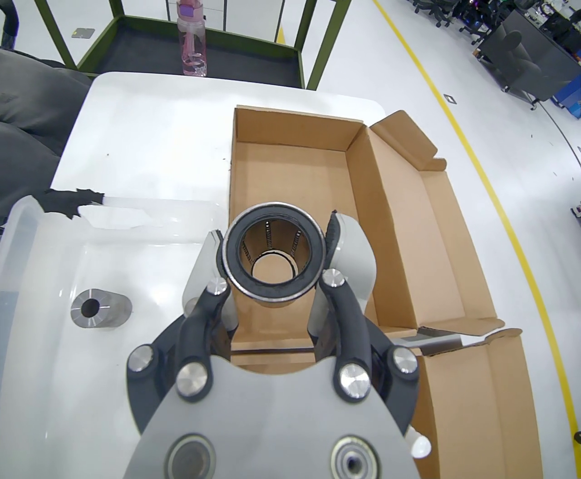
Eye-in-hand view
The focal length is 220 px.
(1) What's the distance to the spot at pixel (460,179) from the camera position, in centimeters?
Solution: 145.3 cm
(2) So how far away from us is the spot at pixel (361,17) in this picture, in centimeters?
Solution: 217.0 cm
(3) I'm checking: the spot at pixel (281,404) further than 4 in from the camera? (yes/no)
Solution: no
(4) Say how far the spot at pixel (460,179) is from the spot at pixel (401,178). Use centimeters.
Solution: 149.7 cm
